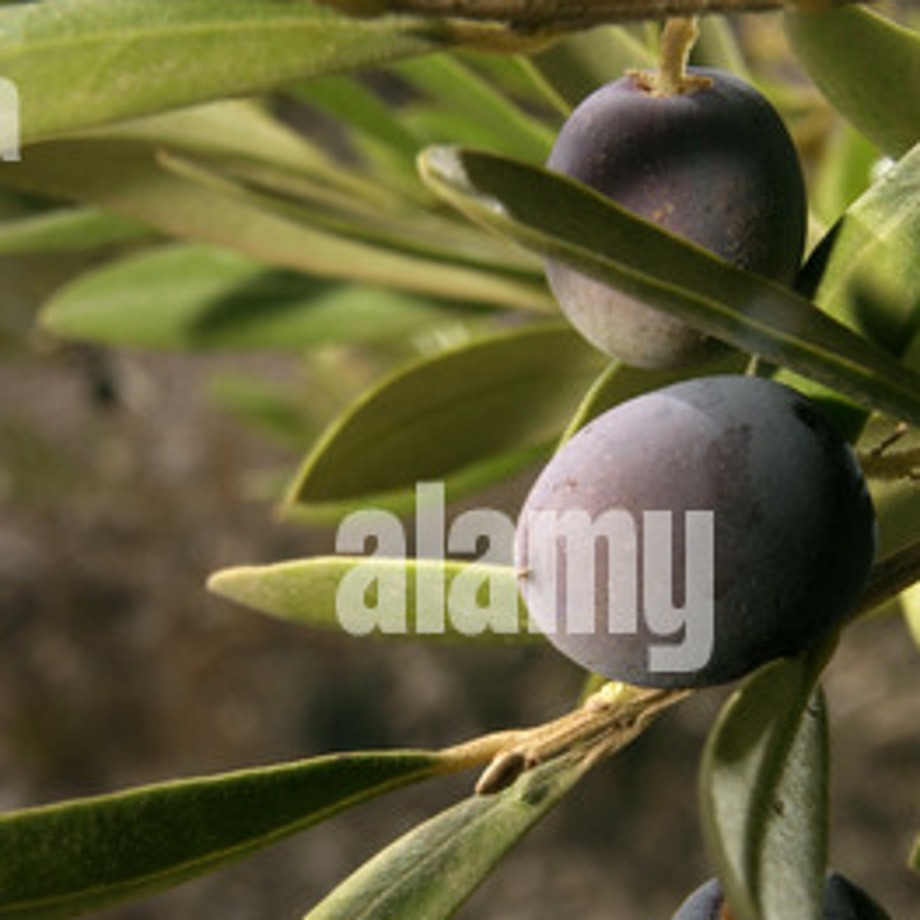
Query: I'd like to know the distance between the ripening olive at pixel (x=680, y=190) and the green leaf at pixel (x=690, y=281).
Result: 1.7 centimetres.
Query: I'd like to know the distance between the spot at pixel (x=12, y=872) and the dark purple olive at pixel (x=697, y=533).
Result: 4.9 centimetres.
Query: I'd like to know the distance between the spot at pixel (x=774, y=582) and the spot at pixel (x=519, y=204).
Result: 2.7 centimetres.
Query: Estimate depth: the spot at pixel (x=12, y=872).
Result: 17.6 centimetres.
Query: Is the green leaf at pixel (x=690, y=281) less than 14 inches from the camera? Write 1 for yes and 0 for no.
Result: 1
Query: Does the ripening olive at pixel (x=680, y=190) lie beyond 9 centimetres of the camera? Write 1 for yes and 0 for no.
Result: 1
